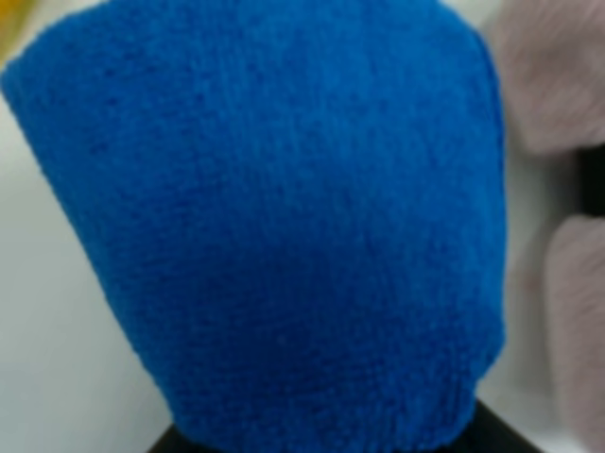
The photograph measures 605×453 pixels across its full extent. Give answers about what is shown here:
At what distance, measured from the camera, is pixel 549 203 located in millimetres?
215

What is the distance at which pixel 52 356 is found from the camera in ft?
0.634

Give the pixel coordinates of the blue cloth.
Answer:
(275, 217)

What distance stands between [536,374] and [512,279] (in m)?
0.035

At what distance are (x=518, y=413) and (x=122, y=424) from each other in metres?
0.139

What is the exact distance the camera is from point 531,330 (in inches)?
8.36

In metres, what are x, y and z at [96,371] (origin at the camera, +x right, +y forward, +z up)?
(-0.068, 0.194, -0.050)

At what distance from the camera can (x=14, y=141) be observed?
0.645 ft

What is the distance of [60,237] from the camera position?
7.71 inches

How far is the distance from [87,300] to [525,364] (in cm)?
15.6

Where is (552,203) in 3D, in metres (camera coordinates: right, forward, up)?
(0.093, 0.215, 0.007)

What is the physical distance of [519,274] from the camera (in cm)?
21.3

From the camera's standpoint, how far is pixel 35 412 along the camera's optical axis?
0.192 m

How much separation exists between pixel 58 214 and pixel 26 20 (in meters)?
0.067

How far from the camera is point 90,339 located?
19.5 centimetres
